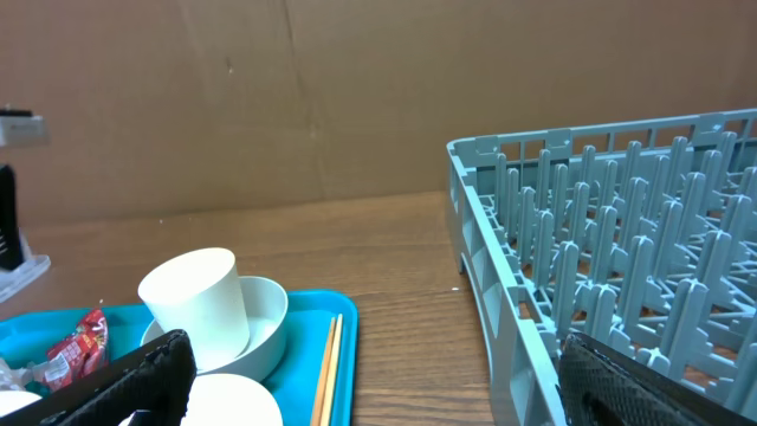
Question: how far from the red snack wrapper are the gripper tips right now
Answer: 358 mm.

